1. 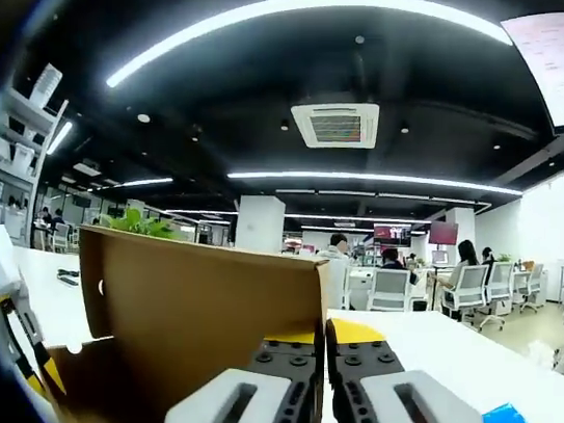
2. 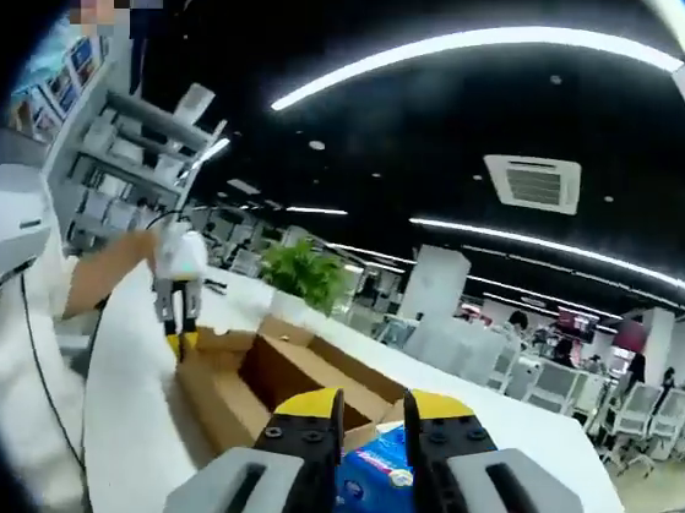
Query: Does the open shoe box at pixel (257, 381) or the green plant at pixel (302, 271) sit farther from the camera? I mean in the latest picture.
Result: The more distant is the green plant.
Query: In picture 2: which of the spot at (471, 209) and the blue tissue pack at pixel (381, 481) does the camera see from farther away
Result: The spot at (471, 209), by depth.
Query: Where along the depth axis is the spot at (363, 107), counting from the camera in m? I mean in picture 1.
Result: Looks like 1.97 m.
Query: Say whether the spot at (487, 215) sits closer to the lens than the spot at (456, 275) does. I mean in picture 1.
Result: no
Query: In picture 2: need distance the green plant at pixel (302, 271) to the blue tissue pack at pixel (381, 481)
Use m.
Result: Close to 0.81 m.
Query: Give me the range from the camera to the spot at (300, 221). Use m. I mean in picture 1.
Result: Roughly 4.97 m from the viewpoint.
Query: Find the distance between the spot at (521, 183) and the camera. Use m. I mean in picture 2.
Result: About 2.05 m from the camera.
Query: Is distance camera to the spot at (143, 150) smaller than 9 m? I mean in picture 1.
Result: yes
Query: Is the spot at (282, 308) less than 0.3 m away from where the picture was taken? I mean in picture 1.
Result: yes
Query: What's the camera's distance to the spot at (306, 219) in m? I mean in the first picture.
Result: 4.91 m or so.
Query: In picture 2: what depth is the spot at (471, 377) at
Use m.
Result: Depth: 0.94 m.
